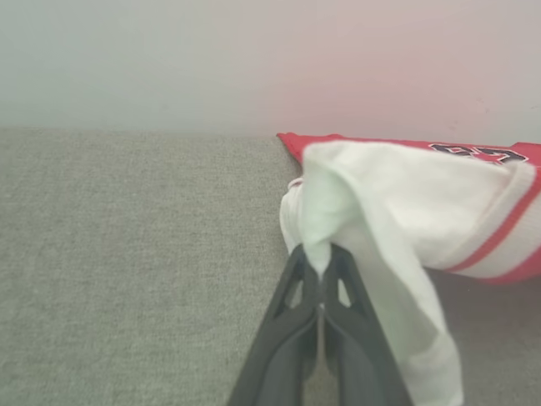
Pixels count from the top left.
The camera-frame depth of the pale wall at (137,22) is 41.3 cm.
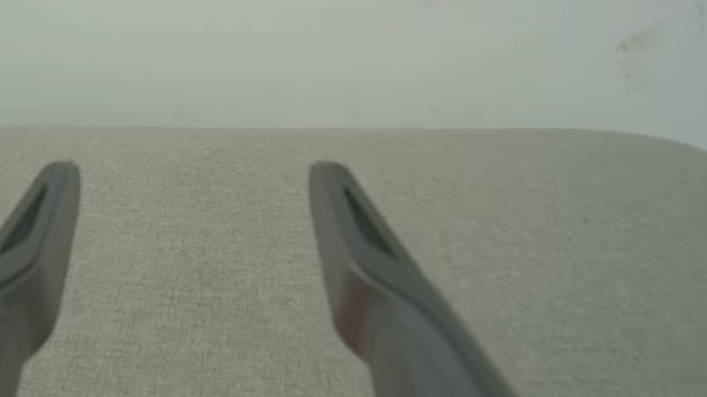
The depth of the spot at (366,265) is 8.8 cm.
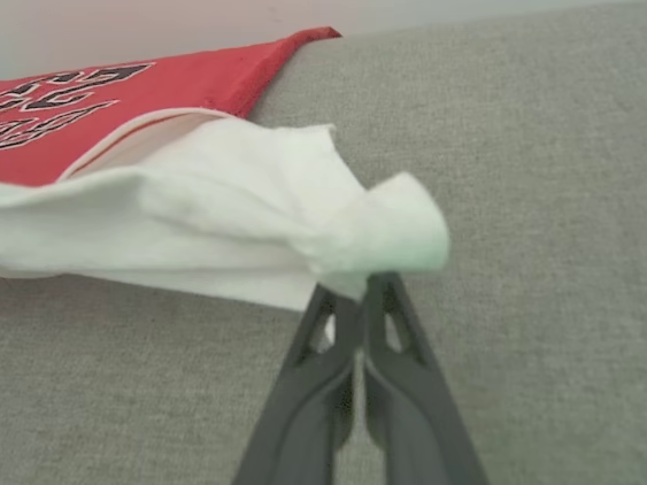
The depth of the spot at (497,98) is 24.1 cm.
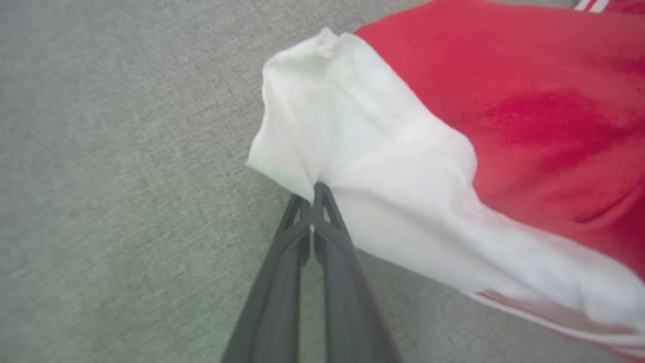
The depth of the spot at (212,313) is 10.1 cm.
